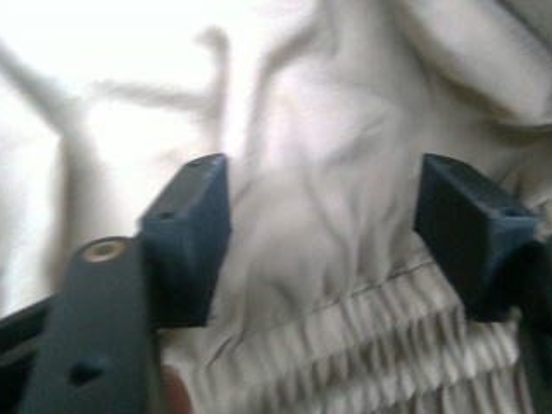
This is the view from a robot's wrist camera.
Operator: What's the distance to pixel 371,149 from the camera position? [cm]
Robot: 12.2 centimetres.
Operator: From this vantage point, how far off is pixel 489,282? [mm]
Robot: 75 millimetres.
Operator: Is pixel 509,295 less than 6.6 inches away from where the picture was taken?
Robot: Yes.
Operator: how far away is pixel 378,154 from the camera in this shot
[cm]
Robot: 12.2 centimetres.
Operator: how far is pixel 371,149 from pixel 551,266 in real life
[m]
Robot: 0.067 metres.
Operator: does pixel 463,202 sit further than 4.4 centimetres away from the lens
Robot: Yes.
